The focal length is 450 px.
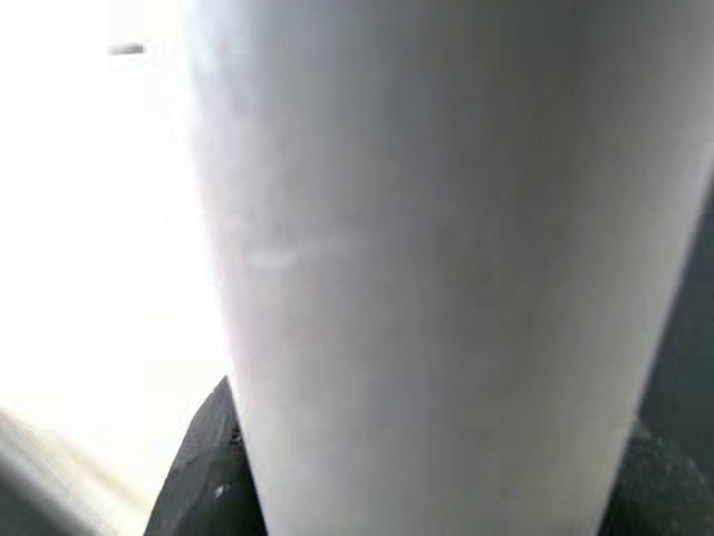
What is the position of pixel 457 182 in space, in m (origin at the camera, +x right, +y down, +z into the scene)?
(0.010, -0.008, 0.044)

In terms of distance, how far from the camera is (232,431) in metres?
0.065

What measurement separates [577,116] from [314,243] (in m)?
0.029

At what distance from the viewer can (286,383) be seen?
0.189 ft

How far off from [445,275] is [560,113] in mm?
19

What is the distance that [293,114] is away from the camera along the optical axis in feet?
0.142

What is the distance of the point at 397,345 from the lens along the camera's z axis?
0.168ft

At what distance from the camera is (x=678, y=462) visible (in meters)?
0.062

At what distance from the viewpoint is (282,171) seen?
0.046 m

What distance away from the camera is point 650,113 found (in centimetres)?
4.7

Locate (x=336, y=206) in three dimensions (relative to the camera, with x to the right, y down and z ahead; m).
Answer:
(-0.002, -0.006, 0.046)

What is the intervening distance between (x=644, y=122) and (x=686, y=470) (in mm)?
48

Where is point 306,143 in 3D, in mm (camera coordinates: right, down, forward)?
(-5, -12, 44)

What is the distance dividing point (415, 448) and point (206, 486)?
0.028 meters

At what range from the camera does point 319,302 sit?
51mm

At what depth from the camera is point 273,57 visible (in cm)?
4.2

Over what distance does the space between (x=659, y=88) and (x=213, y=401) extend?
7.2cm
